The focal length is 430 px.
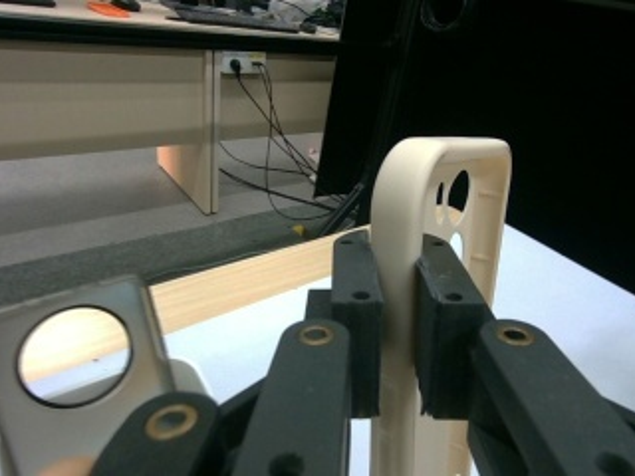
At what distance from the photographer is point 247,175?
7.287ft

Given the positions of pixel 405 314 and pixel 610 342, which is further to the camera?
pixel 610 342

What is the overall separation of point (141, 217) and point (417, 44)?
4.075 feet

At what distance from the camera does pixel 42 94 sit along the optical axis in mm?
1342

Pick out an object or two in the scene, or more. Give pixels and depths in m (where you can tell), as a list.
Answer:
- round cut-out [72, 356]: 0.397 m
- case [443, 211]

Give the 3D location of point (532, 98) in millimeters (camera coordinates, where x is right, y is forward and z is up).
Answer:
(569, 1090, 370)

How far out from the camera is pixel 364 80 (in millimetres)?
1455

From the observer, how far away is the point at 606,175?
0.975m

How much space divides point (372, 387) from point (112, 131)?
5.346 feet

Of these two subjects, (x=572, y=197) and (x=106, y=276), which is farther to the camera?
(x=106, y=276)

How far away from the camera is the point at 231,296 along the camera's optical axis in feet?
1.598

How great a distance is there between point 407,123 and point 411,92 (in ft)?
0.352

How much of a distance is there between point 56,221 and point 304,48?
3.759 ft

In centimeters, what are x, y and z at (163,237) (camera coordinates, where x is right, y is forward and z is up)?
(-58.2, 169.6, 0.4)

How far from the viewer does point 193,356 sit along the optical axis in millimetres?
385

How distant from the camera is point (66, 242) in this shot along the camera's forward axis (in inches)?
62.92

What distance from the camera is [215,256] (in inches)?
64.13

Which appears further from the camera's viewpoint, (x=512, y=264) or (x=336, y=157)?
(x=336, y=157)
